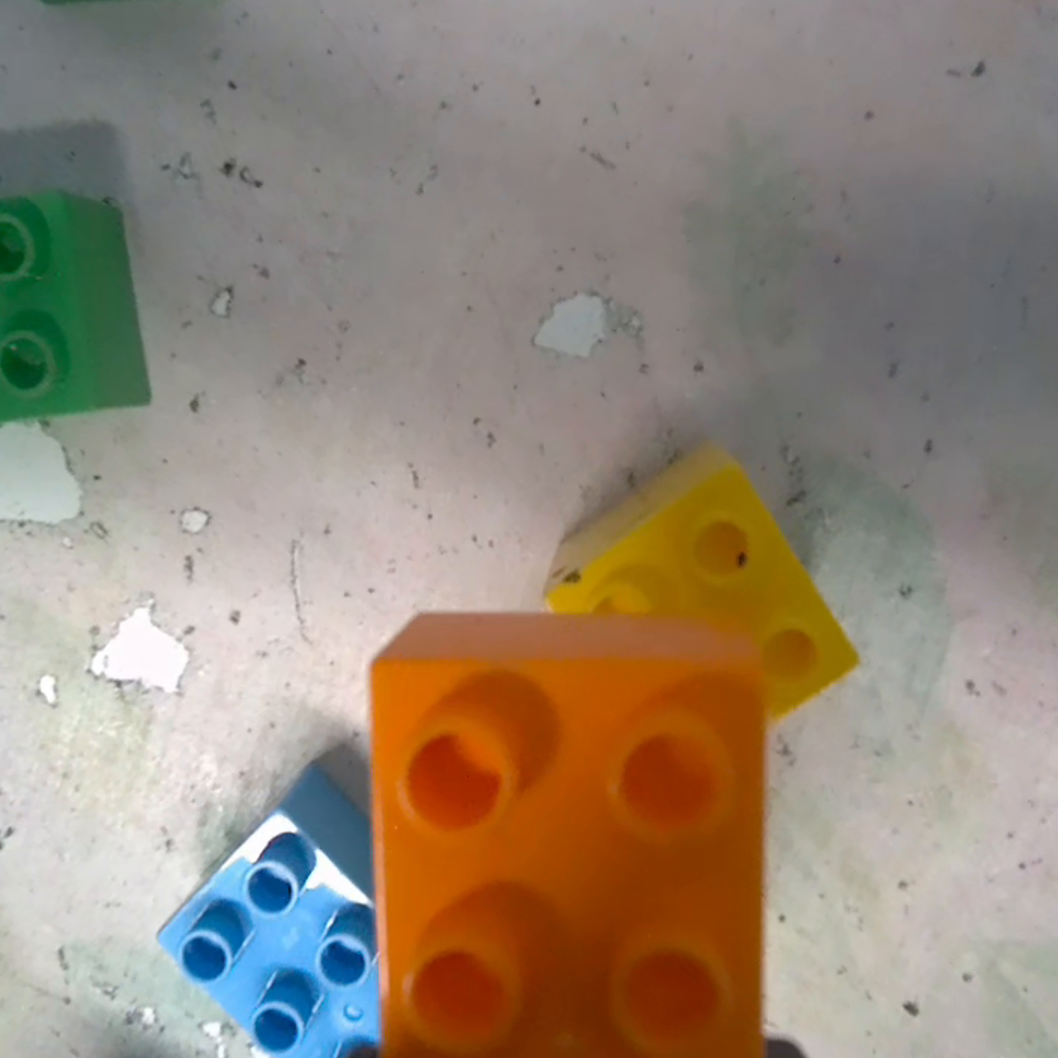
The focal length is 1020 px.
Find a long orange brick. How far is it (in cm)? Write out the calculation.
Pixel: (567, 824)
Edge pixels: (382, 995), (761, 995)
Span in the image = 761 − 382 = 379 px
Actual span ≈ 2.9 cm
Depth = focal length × actual span / span in the image = 1020 × 2.9 / 379 = 7.8 cm
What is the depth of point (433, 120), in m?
0.170
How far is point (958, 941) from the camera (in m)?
0.182
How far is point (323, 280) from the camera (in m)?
0.175
